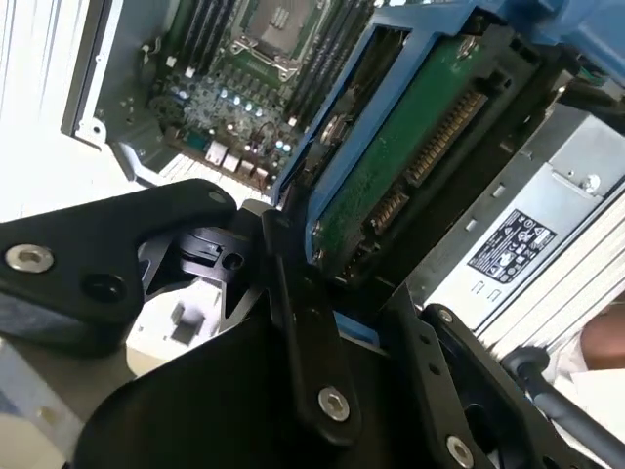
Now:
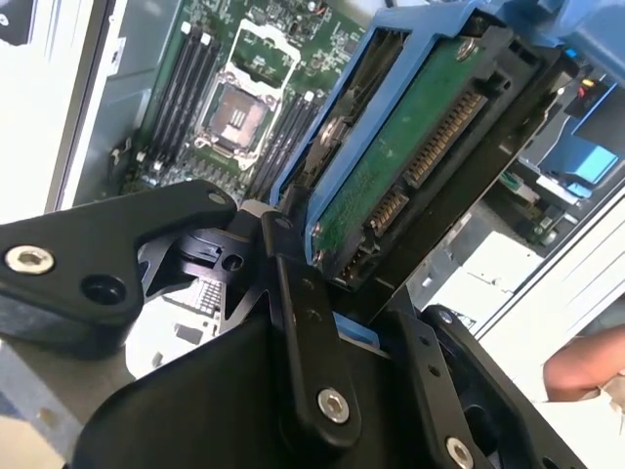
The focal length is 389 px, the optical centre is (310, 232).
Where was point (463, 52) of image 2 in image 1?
moved
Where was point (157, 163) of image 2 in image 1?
[189, 70]
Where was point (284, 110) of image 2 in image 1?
[333, 8]
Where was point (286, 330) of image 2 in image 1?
on the gripper
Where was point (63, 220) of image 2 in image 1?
on the gripper
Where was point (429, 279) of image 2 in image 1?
[501, 188]
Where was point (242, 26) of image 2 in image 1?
out of view
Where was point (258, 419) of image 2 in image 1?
on the gripper
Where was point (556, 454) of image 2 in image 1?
on the gripper
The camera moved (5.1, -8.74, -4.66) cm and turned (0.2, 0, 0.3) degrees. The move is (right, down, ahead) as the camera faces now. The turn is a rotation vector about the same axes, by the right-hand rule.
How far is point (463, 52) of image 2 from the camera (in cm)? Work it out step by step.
Same point in image 1: it moved, so can't triangulate
Depth by eye ~ 9.2 cm
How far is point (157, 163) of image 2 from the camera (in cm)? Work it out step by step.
Same point in image 1: (189, 70)
Lens distortion: small
With the camera's turn undone = (189, 70) rotated by (-0.2, 0, -0.3) degrees = (188, 72)
Shift in y = 72 - 163 = -91 px
Pixels from centre = 72 - 232 = -160 px
Depth = (focal length * move down - pixels from centre * move ahead) / shift = (389 * (-8.74) - (-160) * (-4.66)) / (-91) = (-3399.86 - 745.6) / (-91) = -4145.46 / (-91) = 45.6 cm
